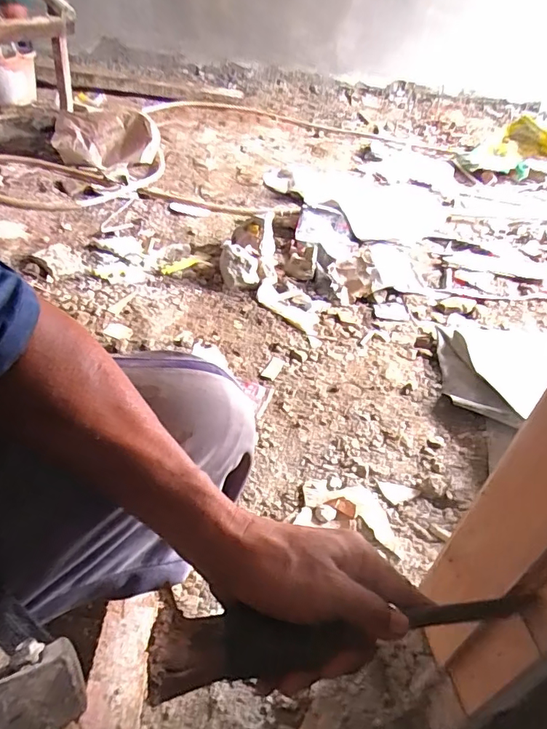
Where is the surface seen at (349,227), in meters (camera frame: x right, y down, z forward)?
(0.253, -0.456, 1.594)

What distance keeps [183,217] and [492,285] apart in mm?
967

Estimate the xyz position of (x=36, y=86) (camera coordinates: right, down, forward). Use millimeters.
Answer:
(-948, -1115, 1949)

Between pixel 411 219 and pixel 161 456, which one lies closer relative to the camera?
pixel 161 456

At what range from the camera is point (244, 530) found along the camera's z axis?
293 millimetres

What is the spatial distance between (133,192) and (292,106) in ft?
4.190

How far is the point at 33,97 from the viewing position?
191.1 cm

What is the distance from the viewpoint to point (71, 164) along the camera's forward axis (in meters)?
1.613

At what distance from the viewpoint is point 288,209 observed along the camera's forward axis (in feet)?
5.546

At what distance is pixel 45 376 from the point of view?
12.24 inches

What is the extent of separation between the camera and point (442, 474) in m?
0.846

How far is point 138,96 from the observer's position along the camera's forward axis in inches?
84.55

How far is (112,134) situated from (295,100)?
123.2 cm

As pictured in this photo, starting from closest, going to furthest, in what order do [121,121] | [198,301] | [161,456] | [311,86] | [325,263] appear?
[161,456], [198,301], [325,263], [121,121], [311,86]

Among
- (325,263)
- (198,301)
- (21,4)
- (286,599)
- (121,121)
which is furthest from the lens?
(21,4)

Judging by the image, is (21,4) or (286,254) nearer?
(286,254)

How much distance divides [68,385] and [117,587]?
18.5 centimetres

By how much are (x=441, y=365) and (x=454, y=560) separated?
0.752m

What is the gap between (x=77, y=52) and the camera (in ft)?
7.148

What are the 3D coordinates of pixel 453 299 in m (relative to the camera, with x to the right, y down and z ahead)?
(0.507, -0.183, 1.341)

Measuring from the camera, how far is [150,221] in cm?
147.0

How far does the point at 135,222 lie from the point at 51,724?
4.550ft

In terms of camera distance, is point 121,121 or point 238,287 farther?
point 121,121
